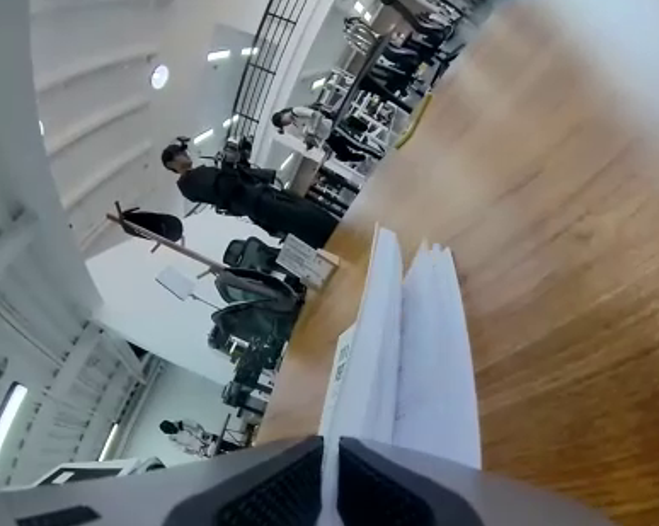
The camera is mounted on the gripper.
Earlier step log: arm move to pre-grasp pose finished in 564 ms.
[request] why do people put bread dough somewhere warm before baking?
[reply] Warmth makes the yeast more active, so the dough rises faster.
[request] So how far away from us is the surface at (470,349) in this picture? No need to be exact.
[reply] 13cm.
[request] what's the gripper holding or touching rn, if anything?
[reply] White folded paper or a booklet
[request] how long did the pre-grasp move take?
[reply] The move to the pre-grasp pose took 564 ms.
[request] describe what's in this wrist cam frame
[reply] A tilted view of a gripper at a wooden tabletop with folded white paper in its jaws, and a person in dark clothes, a coat stand and racks of equipment in the background.
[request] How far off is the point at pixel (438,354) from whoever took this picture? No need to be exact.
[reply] 15cm.
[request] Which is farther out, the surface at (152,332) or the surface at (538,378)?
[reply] The surface at (152,332).
